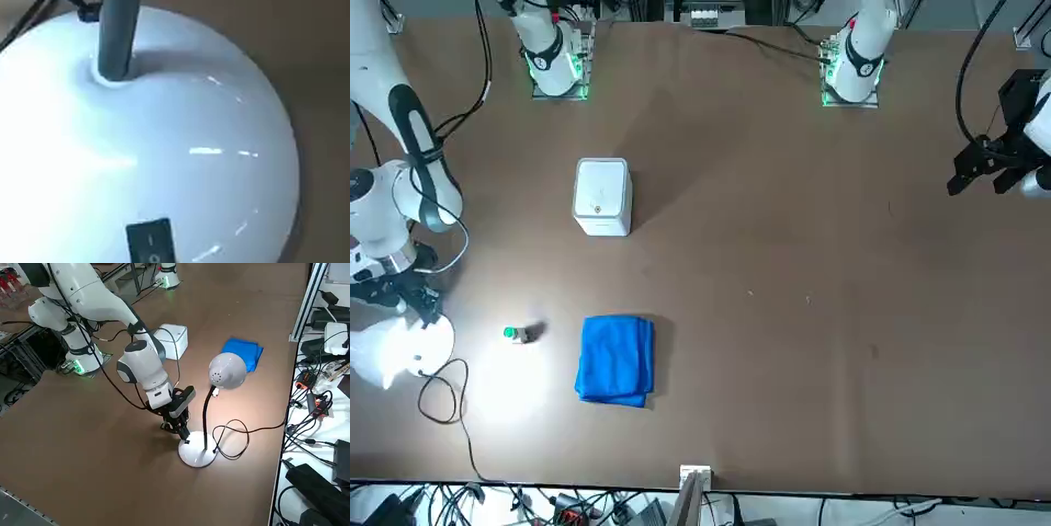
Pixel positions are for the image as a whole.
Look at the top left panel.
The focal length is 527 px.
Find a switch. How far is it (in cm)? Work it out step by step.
Location: (151, 246)
Edge pixels: (130, 253), (173, 247)
Size in the image = √((173 − 130)² + (253 − 247)²) = 43 px
Actual size ≈ 1.5 cm
Depth = focal length × actual size / size in the image = 527 × 1.5 / 43 = 18.4 cm
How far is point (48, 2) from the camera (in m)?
0.23
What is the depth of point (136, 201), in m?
0.19
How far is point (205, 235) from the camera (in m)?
0.20
